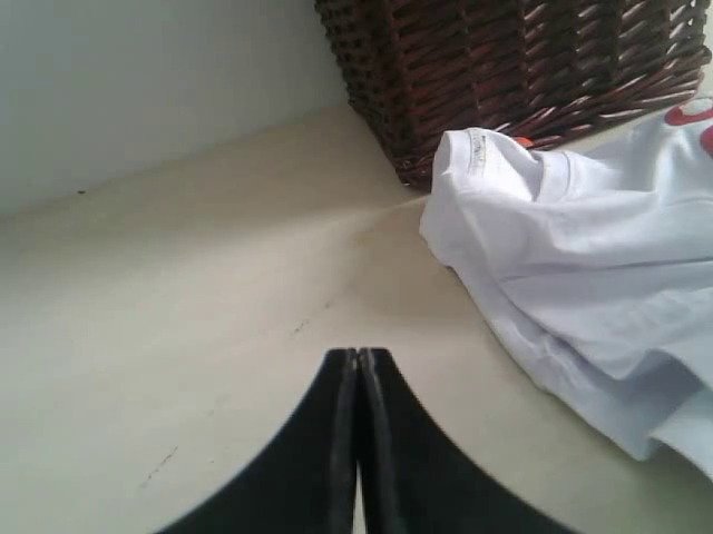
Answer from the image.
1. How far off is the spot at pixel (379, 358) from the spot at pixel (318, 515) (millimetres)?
approx. 50mm
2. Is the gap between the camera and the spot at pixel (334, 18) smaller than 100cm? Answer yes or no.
yes
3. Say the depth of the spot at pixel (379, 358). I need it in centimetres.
approx. 11.0cm
